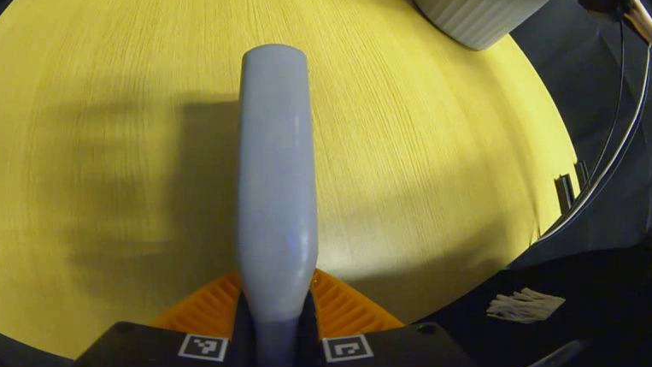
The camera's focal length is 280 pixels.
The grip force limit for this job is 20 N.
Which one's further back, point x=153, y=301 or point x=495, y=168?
point x=495, y=168
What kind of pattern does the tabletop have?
The tabletop has a fine, streaky wood-grain pattern.
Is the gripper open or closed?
Closed around a grey object
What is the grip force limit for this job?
20 N
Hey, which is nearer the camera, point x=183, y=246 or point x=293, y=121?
point x=293, y=121
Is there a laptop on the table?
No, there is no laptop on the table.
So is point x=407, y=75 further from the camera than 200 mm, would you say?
yes
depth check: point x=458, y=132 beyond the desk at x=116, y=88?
yes
